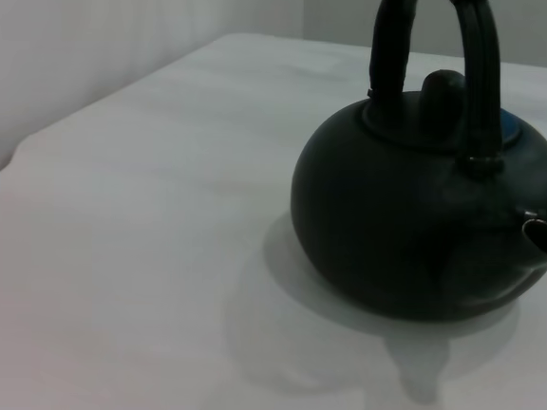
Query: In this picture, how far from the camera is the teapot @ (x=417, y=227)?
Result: About 0.237 meters from the camera.
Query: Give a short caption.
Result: Black teapot on a white surface
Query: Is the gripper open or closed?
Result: I can't tell, because no gripper fingers are visible in the photo.
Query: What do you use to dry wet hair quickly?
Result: A hair dryer
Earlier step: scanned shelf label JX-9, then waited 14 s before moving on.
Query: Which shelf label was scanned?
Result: JX-9
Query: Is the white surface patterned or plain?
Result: It looks plain, with only soft shadows and faint reflections on it.
